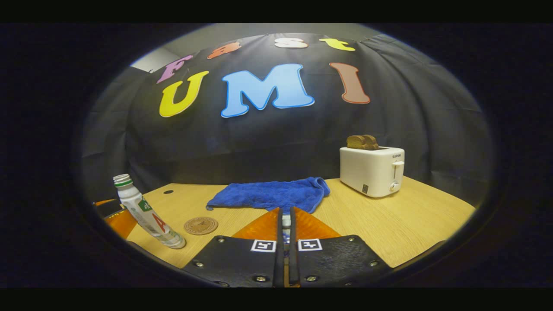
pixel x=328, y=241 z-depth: 7.0 cm.
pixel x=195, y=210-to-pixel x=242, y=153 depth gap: 22.5 cm.
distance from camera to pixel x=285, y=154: 57.2 cm.
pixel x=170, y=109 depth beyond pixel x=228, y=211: 26.6 cm.
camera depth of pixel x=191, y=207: 41.4 cm.
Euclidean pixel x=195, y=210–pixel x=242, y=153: 33.9 cm.
